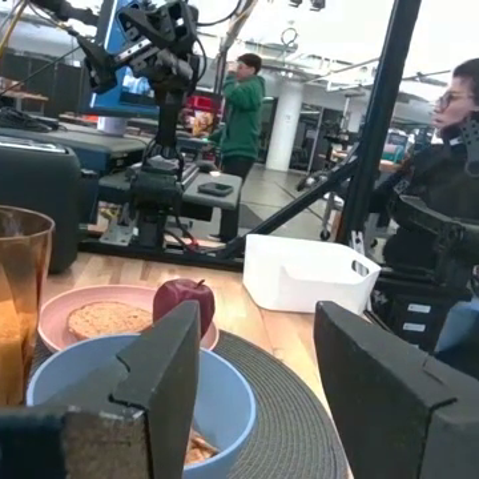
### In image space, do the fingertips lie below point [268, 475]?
No.

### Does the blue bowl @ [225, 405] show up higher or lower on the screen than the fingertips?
The blue bowl @ [225, 405] is lower in the photo.

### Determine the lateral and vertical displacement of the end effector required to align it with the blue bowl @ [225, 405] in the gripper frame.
You'd move 0.006 metres left and 0.171 metres down.

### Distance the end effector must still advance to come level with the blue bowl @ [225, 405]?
I'd say 0.169 metres.

